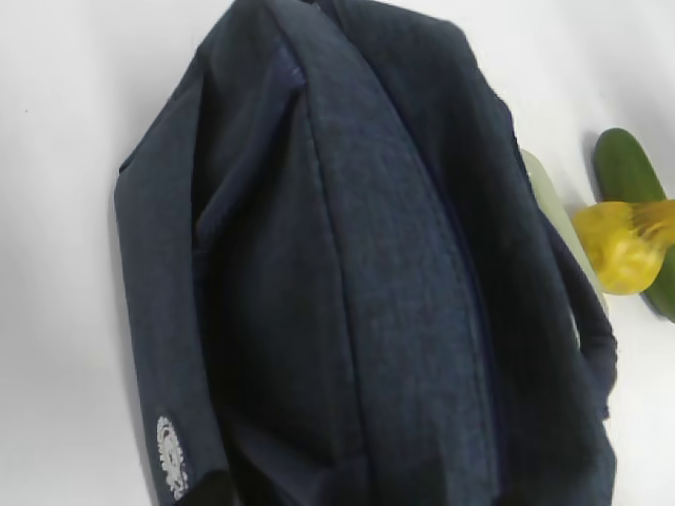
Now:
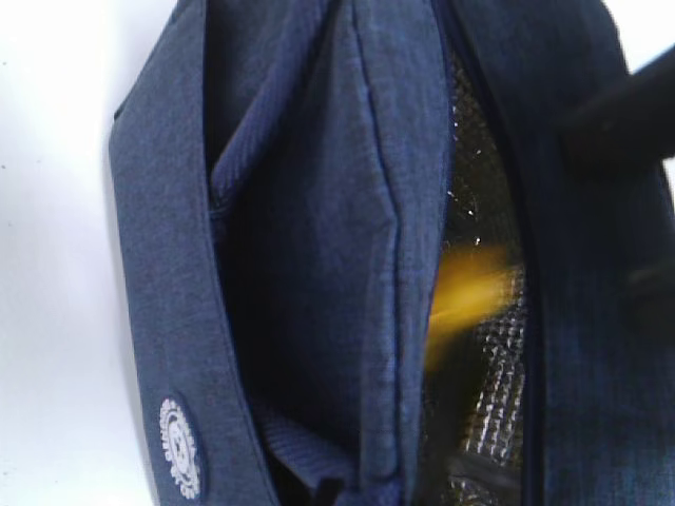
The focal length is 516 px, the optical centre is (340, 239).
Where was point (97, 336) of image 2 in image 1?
[99, 329]
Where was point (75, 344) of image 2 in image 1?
[79, 335]
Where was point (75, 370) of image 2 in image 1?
[78, 358]
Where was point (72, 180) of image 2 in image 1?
[85, 190]
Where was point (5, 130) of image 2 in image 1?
[30, 144]
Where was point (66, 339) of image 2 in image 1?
[72, 330]
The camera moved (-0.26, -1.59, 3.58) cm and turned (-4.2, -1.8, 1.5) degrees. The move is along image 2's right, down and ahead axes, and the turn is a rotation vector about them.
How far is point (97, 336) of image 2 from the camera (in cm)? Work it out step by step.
In image 1: (99, 329)
Lens distortion: small
With the camera's turn undone = (99, 329) rotated by (4.2, 1.8, -1.5) degrees = (123, 295)
Shift in y = 295 - 336 = -41 px
Pixels from centre = 295 - 239 = 56 px
Depth = (focal length * move down - pixels from centre * move ahead) / shift = (516 * (-1.59) - 56 * 3.58) / (-41) = (-820.44 - 200.48) / (-41) = -1020.92 / (-41) = 24.9 cm
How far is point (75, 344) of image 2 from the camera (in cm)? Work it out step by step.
In image 1: (79, 335)
Lens distortion: small
With the camera's turn undone = (79, 335) rotated by (4.2, 1.8, -1.5) degrees = (104, 302)
Shift in y = 302 - 344 = -42 px
Pixels from centre = 302 - 239 = 63 px
Depth = (focal length * move down - pixels from centre * move ahead) / shift = (516 * (-1.59) - 63 * 3.58) / (-42) = (-820.44 - 225.54) / (-42) = -1045.98 / (-42) = 24.9 cm
